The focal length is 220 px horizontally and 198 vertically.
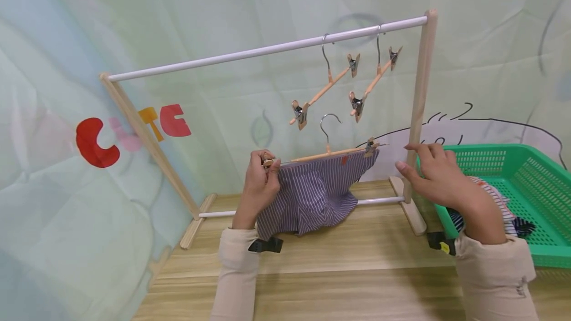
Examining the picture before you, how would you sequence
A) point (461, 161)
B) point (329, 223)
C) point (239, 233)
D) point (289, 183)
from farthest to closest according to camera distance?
1. point (461, 161)
2. point (329, 223)
3. point (289, 183)
4. point (239, 233)

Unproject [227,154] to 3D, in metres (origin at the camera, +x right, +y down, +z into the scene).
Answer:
(-0.169, -0.021, 0.657)

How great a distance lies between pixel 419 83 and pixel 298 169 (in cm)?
28.7

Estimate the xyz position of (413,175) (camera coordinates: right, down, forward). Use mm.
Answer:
(207, 27, 354)

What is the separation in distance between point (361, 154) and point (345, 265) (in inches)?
10.44

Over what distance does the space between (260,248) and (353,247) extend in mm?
239

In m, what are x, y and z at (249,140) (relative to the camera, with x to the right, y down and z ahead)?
(-0.099, -0.062, 0.627)

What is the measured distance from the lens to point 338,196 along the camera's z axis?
57.0 centimetres

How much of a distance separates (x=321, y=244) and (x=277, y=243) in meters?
0.162

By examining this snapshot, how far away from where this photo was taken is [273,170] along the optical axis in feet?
1.343

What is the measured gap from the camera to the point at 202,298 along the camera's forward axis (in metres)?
0.450

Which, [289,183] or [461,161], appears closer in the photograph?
[289,183]

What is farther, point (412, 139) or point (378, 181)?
point (378, 181)

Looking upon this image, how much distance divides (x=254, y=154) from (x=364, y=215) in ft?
1.164

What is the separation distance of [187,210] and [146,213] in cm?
13.4

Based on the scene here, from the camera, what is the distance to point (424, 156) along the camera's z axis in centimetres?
35.8

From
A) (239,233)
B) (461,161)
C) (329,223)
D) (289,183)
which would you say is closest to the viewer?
(239,233)

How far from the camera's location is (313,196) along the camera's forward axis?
476 millimetres

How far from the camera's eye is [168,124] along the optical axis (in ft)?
2.016

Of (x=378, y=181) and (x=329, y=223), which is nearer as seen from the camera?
(x=329, y=223)

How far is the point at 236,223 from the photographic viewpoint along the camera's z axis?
38.9cm

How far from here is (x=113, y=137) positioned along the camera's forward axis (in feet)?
1.516

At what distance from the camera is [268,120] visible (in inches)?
23.47
